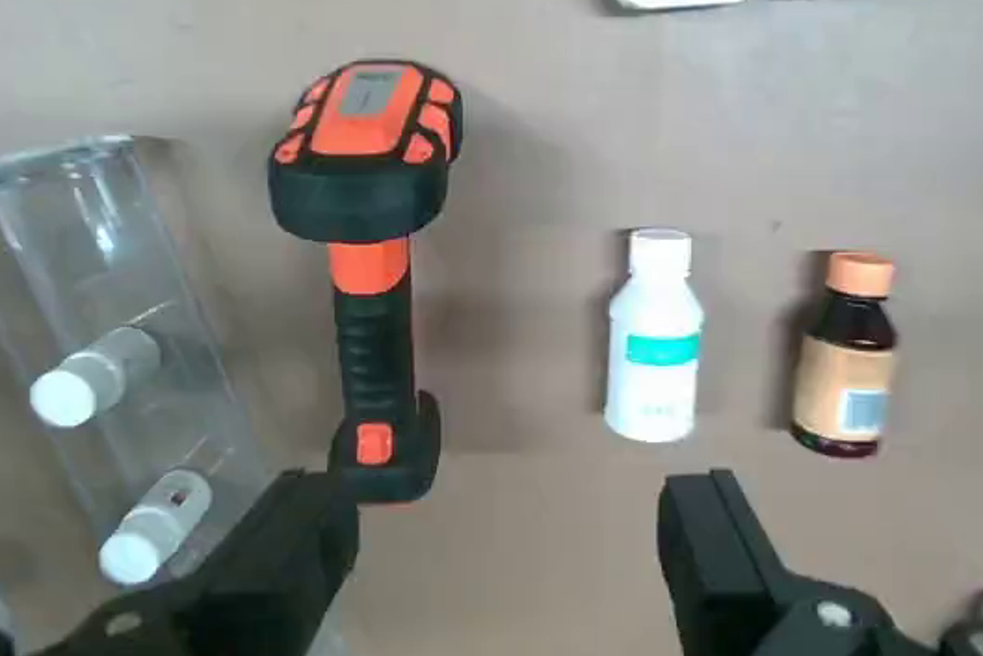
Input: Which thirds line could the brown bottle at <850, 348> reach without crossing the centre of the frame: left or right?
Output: Right
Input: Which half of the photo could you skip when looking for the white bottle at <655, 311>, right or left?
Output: Left
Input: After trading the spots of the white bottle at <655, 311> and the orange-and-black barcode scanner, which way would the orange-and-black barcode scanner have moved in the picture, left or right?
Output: Right
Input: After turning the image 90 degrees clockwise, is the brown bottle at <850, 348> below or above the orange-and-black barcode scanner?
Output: Below
